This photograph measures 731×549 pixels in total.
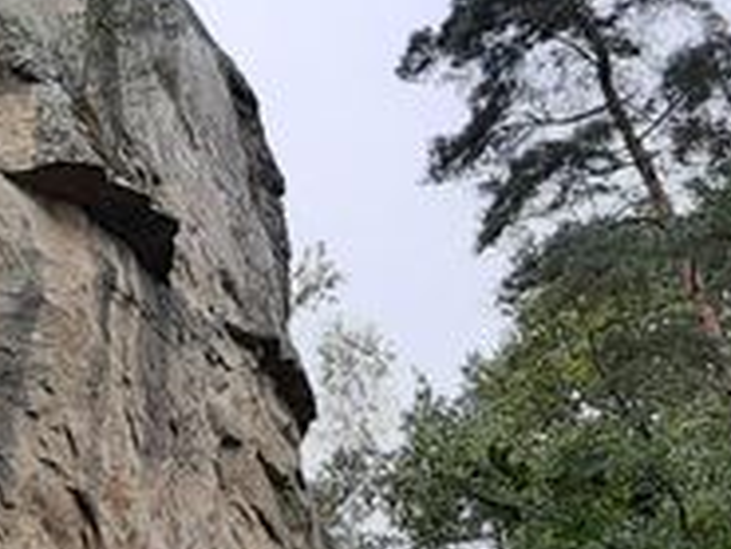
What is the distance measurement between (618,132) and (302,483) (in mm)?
5026

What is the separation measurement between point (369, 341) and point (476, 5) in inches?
442

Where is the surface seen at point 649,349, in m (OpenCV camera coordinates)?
(2.66, 0.73, 18.66)

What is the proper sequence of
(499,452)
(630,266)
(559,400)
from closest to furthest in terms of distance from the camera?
1. (499,452)
2. (630,266)
3. (559,400)

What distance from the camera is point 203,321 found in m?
15.4

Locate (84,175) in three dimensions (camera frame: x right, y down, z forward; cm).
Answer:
(-206, -74, 1374)

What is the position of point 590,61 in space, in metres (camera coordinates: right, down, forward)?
(2.17, -2.10, 19.41)

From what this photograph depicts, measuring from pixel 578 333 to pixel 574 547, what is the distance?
1802 centimetres

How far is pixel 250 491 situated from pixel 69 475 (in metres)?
3.02

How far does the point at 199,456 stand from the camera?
1457 cm

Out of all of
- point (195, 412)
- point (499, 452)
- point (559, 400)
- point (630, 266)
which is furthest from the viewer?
point (559, 400)

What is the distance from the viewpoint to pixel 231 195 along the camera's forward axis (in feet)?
55.7

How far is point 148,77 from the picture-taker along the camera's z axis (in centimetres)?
1598

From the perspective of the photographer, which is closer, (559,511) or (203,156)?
(559,511)

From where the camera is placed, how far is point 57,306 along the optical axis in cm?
1300

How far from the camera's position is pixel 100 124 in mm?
14305

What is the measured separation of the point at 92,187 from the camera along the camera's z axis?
13836 millimetres

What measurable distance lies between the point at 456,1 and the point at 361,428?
34.3 ft

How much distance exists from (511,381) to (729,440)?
449 cm

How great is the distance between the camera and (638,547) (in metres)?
3.35

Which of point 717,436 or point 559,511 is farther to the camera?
point 717,436

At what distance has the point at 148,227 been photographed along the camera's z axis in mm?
14341

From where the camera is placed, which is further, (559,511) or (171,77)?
(171,77)
